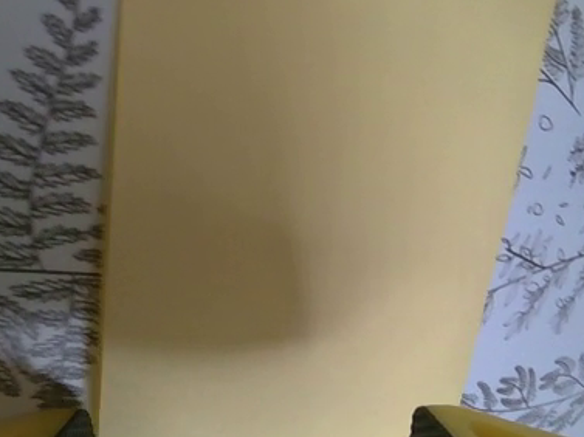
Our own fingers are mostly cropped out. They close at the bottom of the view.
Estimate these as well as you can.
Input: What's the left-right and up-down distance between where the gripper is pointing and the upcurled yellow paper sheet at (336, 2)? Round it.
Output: right 1 cm, up 6 cm
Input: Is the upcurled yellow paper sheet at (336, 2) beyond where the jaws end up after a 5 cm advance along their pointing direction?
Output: no
